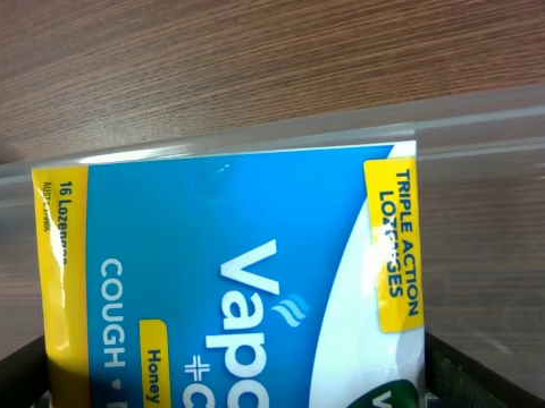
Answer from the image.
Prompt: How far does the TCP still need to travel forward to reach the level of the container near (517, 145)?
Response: About 3.0 inches.

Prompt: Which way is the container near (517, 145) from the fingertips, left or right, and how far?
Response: Probably 4.4 inches to the right.

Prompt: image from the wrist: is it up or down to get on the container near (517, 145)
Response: Up from the camera's view.

